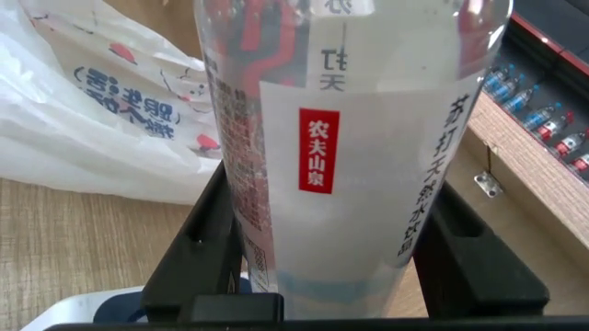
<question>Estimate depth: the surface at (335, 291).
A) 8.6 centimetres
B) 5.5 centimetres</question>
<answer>A) 8.6 centimetres</answer>
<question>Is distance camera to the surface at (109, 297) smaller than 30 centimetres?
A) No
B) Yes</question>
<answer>B) Yes</answer>
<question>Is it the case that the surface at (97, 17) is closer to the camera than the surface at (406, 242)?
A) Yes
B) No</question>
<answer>B) No</answer>
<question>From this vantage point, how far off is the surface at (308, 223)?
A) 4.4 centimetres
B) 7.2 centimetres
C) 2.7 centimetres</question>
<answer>B) 7.2 centimetres</answer>
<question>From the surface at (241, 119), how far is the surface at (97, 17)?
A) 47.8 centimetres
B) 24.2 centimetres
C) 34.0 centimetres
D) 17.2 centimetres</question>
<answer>C) 34.0 centimetres</answer>
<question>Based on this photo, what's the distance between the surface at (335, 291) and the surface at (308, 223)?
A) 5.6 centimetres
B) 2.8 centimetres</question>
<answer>B) 2.8 centimetres</answer>
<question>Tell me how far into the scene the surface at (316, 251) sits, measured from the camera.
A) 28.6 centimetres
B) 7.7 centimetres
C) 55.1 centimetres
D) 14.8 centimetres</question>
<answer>B) 7.7 centimetres</answer>
